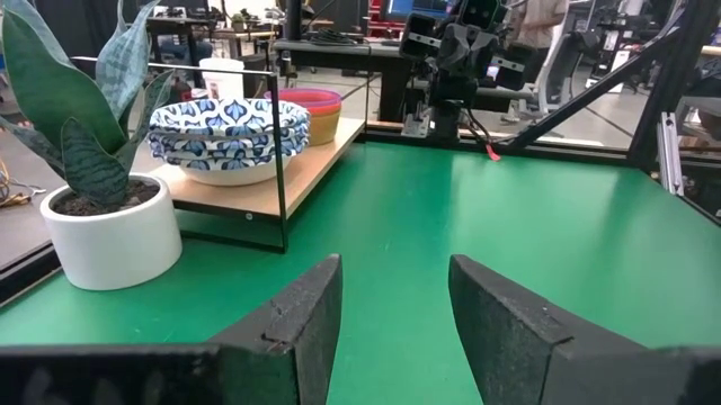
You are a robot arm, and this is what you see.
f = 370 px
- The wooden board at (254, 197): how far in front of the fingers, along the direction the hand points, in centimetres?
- Looks like 26.8 cm.
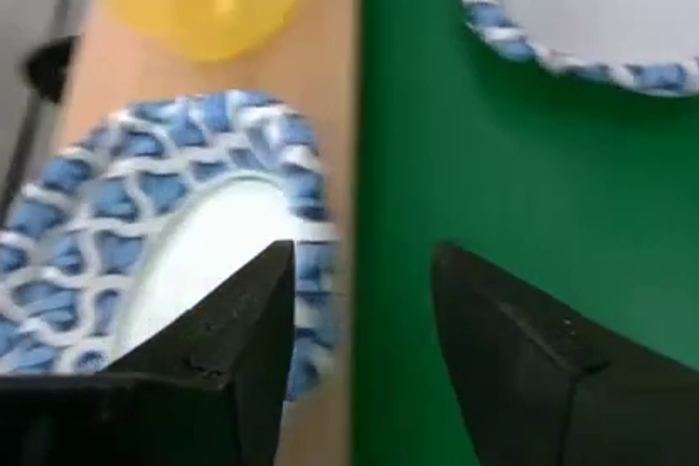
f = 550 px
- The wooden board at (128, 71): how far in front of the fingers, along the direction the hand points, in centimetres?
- Looks like 25.3 cm.
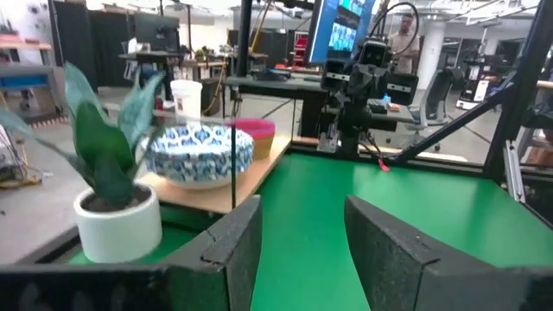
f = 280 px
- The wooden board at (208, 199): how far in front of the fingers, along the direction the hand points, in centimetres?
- Looks like 28.1 cm.
